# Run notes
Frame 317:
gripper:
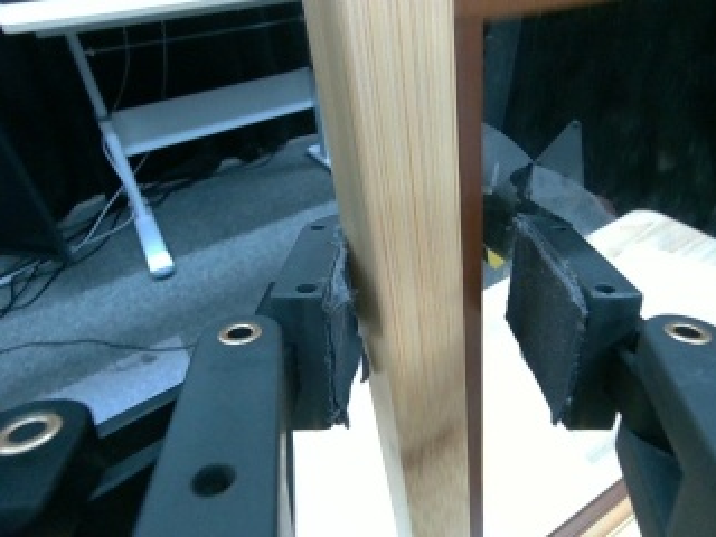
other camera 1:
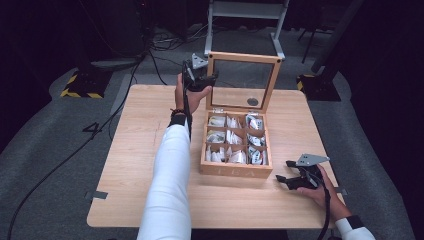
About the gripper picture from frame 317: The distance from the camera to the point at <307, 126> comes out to 2.3 m.
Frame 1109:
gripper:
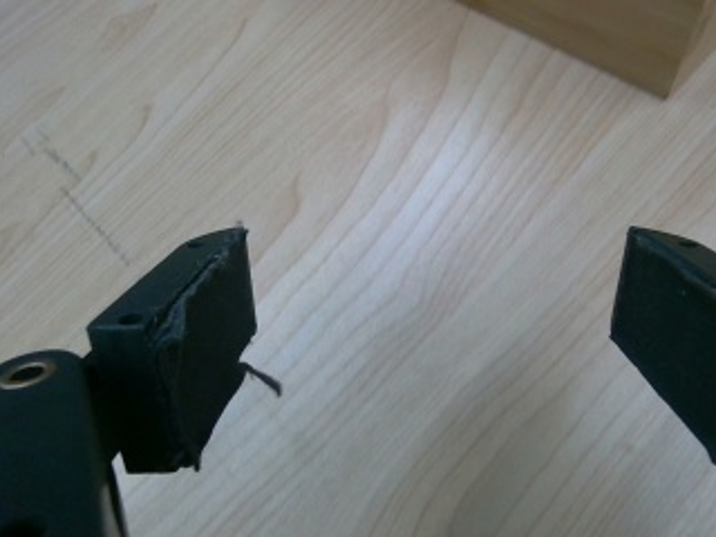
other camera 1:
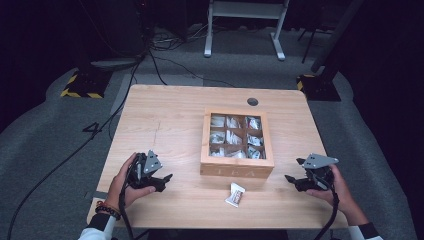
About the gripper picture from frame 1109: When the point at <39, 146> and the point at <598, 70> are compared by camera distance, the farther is the point at <39, 146>.
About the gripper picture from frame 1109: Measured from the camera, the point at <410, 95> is 0.2 m away.
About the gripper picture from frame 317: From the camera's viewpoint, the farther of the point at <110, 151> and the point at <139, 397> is the point at <110, 151>.
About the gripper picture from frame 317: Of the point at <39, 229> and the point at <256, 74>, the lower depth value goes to the point at <39, 229>.
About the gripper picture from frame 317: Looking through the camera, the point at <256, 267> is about 1.6 m away.
